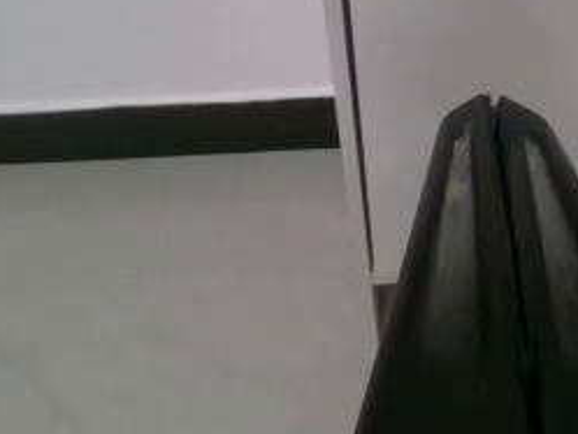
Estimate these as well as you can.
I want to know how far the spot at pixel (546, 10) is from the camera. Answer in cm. About 31 cm.
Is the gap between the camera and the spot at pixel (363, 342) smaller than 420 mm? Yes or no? No.
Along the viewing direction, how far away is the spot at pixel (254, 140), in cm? About 70 cm.
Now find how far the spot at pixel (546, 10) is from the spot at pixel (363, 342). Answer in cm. About 35 cm.
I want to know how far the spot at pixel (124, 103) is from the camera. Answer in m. About 0.69 m.
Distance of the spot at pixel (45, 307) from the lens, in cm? About 67 cm.
